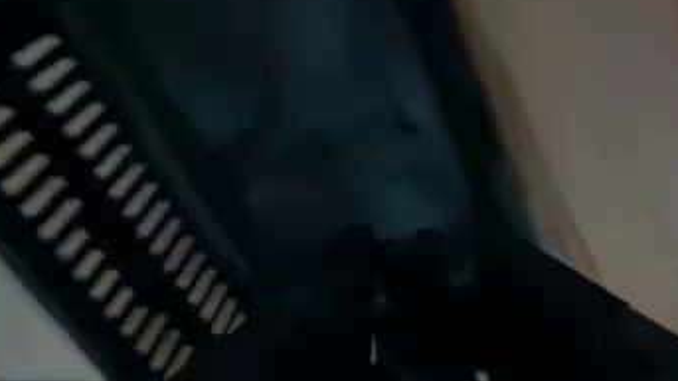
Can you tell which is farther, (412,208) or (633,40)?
(412,208)

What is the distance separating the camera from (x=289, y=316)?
0.075m

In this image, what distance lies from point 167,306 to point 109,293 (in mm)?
20

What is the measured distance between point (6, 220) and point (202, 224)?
0.211 ft

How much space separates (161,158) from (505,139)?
95 mm

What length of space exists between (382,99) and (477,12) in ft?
0.108

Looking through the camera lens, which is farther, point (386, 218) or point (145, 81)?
point (386, 218)

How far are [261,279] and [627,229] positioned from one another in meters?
0.111

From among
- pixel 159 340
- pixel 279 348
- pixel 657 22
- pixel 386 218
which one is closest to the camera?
pixel 279 348

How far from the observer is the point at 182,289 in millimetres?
182

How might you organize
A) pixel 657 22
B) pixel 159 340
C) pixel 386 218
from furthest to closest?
pixel 386 218 → pixel 159 340 → pixel 657 22

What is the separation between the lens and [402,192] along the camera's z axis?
0.608 feet

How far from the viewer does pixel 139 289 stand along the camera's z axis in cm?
16.7

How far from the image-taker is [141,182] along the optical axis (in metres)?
0.174

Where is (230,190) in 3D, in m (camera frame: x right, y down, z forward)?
(-0.032, 0.000, 0.191)

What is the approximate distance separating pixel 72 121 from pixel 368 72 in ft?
0.241

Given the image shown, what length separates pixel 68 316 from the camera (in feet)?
0.484

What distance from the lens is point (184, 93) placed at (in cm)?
17.3

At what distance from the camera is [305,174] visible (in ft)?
0.610

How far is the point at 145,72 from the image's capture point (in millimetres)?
170

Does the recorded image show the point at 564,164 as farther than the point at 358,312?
Yes

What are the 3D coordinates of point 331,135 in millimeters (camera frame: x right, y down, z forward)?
(-2, -15, 177)

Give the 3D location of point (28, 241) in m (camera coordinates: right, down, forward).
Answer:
(-0.066, 0.011, 0.141)
